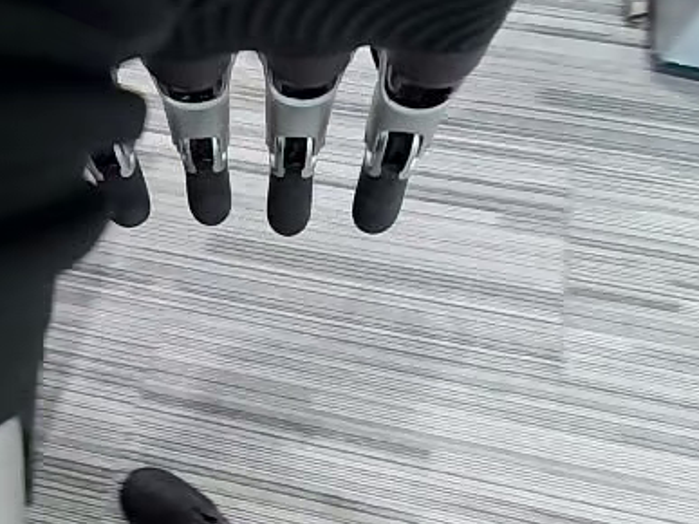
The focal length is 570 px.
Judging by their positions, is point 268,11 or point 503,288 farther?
point 503,288

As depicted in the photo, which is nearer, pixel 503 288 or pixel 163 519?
pixel 163 519

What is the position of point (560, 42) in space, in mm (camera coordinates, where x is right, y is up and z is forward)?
(271, 284, 884)

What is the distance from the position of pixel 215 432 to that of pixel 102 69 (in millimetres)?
549

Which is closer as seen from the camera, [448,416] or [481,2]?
[481,2]

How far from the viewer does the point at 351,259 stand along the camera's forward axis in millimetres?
686

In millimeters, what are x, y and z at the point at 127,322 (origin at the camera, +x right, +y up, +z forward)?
(-248, -65, 611)

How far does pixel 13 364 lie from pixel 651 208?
80.8 centimetres

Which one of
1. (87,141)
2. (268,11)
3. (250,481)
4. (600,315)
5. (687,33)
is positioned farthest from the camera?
(687,33)

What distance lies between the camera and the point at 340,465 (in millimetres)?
563

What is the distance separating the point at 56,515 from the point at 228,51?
0.563 metres

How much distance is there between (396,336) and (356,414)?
0.101 m

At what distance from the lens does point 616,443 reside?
2.023 ft

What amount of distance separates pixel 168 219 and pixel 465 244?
0.352 meters

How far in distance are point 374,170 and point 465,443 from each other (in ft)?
1.596

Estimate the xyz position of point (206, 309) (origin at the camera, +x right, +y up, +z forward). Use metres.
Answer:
(-0.160, -0.052, 0.631)

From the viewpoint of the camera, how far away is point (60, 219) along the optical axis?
5.9cm

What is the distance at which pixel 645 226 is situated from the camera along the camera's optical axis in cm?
75.3

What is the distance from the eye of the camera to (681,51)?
0.831m

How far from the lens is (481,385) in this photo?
24.73 inches

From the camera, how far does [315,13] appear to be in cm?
8.4

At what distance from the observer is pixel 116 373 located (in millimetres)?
580

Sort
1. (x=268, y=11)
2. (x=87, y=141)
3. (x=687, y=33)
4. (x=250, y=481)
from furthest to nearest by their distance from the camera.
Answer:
(x=687, y=33), (x=250, y=481), (x=268, y=11), (x=87, y=141)
